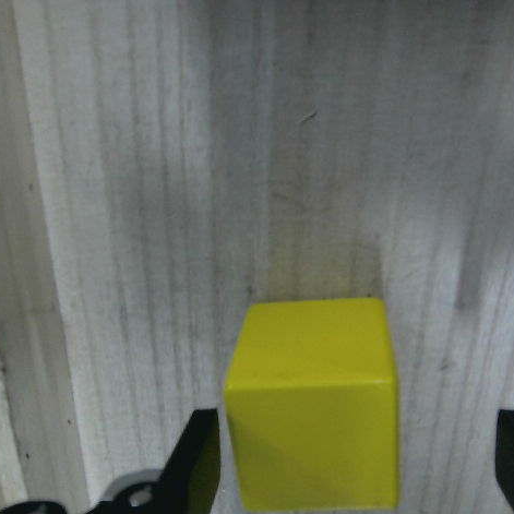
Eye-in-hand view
The depth of the yellow block at x=311, y=392 is 13 cm.
With the gripper as reference, the yellow block at x=311, y=392 sits to the left.
